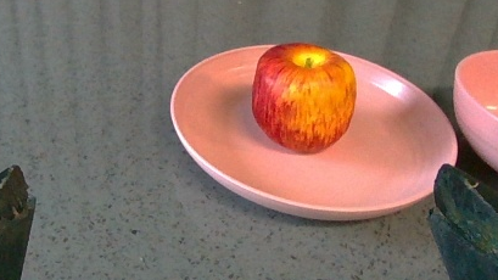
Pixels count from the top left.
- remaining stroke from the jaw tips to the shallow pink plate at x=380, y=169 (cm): 17.1
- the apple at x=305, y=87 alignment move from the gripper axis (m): 0.071 to the right, then 0.093 down
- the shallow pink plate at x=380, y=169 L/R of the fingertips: right
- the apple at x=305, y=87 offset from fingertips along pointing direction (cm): 18.2
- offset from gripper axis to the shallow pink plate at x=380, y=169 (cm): 12.7 to the right, then 15.1 down
